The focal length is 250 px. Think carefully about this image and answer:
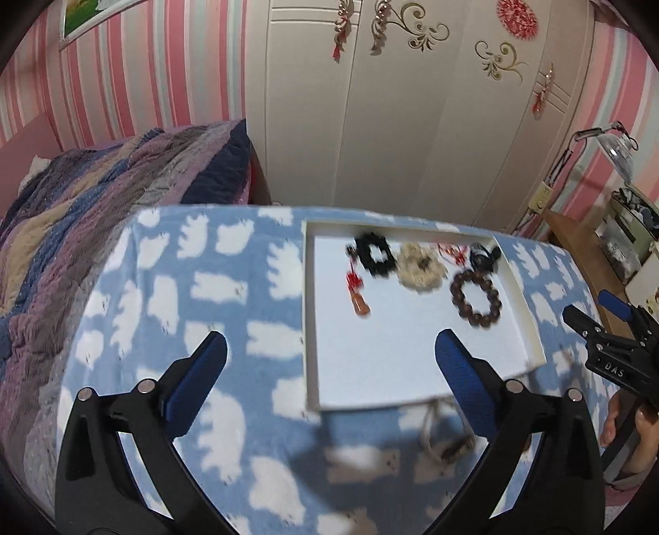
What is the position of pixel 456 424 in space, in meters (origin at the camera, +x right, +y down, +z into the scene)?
(0.146, 0.185, 0.223)

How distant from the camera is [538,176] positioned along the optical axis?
0.86 m

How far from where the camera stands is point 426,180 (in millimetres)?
1021

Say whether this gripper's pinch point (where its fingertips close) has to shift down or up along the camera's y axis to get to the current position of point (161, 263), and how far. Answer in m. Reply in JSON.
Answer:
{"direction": "up", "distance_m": 0.035}

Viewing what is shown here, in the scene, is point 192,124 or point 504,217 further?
point 192,124

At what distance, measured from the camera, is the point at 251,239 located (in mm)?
354

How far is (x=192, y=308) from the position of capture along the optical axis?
0.28 m

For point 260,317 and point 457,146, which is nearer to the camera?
point 260,317

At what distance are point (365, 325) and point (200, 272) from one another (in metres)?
0.22

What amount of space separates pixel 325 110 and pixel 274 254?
30.93 inches

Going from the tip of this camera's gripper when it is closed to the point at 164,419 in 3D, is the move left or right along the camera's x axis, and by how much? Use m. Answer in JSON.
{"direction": "left", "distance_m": 0.050}

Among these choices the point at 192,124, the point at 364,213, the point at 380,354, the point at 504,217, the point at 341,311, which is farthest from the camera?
the point at 192,124

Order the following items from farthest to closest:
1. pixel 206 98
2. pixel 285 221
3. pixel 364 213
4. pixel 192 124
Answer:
pixel 192 124
pixel 206 98
pixel 364 213
pixel 285 221

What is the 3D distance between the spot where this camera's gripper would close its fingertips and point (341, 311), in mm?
174

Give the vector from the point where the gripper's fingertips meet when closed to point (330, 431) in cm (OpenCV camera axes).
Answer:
(0.2, 13.2, 8.4)

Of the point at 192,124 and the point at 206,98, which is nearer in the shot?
the point at 206,98

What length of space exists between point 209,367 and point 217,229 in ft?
1.01

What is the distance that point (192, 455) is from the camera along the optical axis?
0.17m

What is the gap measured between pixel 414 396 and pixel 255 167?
109.5cm

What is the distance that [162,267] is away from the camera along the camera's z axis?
304 millimetres

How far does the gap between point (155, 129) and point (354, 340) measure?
1.57 m

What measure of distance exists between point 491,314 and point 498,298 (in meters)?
0.06

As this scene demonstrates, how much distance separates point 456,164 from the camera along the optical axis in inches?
36.62

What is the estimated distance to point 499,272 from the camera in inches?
14.37

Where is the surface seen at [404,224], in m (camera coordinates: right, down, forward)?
(0.127, -0.067, 0.416)

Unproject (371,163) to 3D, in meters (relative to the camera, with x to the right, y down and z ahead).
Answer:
(0.182, -0.426, 1.021)

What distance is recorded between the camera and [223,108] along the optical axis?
1323mm
